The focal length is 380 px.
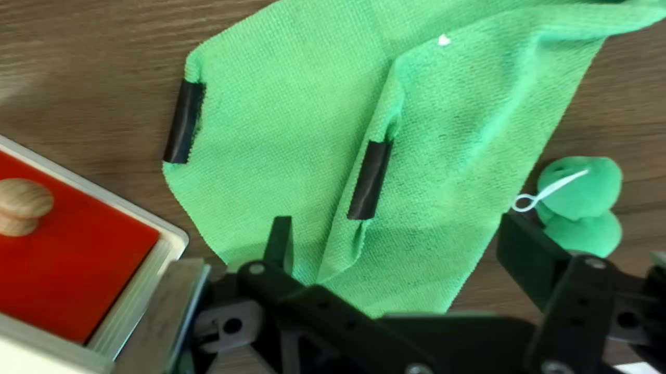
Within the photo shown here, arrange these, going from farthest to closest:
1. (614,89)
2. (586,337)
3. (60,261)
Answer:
(614,89), (60,261), (586,337)

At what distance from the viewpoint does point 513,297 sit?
267mm

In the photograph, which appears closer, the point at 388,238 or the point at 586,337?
the point at 586,337

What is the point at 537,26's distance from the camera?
0.578 feet

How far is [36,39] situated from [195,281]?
0.581 feet

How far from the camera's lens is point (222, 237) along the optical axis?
23.6 centimetres

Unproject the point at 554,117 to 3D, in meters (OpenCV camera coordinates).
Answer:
(0.121, -0.038, 0.209)

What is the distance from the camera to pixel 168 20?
7.56 inches

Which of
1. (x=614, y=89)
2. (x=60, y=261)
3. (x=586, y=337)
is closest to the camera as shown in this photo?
(x=586, y=337)

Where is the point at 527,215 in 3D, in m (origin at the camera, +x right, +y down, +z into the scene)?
(0.120, 0.017, 0.235)

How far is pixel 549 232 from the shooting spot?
0.225 metres

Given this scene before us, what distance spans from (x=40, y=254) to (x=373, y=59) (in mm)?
186

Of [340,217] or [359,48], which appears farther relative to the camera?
[340,217]

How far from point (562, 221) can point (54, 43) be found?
29.0 cm

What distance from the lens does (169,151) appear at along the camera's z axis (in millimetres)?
209

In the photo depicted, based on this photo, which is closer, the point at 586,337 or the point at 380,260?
the point at 586,337

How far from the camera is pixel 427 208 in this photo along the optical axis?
0.751 feet

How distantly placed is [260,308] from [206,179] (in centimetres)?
13.4

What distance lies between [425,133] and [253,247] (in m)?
0.124

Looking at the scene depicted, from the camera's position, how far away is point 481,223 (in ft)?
0.759

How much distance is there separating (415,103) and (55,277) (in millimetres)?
193

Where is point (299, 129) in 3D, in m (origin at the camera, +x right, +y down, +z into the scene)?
(-0.018, -0.032, 0.212)

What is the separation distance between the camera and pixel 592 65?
0.660 feet
